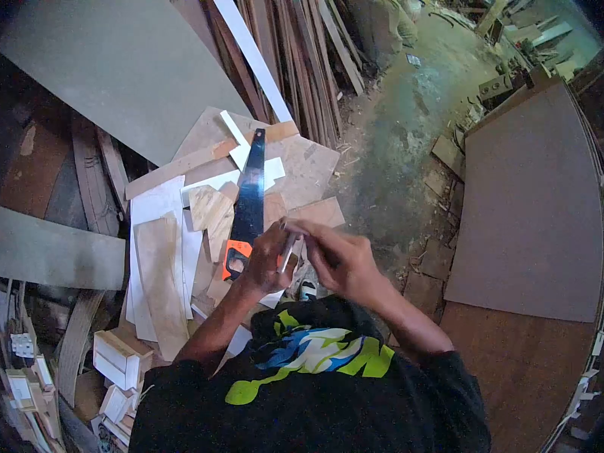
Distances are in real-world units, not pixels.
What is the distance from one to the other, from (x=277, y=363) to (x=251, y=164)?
589 mm

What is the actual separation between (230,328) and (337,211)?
1.576 ft

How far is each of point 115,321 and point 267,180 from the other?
2.560 feet

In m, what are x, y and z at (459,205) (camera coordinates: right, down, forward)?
(1.172, -0.156, 1.438)

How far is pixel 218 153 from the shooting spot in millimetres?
710

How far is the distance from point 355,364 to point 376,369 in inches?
1.25

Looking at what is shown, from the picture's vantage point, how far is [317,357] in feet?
0.994

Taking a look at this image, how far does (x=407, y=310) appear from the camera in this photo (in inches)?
11.69

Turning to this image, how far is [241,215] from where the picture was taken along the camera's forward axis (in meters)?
0.678

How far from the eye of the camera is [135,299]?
0.591 metres

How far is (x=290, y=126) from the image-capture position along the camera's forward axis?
29.58 inches

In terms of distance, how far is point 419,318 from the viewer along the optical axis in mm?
303

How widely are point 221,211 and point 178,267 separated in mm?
226

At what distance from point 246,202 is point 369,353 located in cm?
54.2

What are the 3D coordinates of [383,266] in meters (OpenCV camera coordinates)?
(0.529, 0.258, 1.433)

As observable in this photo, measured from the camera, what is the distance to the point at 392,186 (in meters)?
1.479

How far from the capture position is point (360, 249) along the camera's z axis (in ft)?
0.810

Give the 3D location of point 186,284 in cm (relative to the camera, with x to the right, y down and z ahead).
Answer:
(-35.6, 18.0, 64.1)
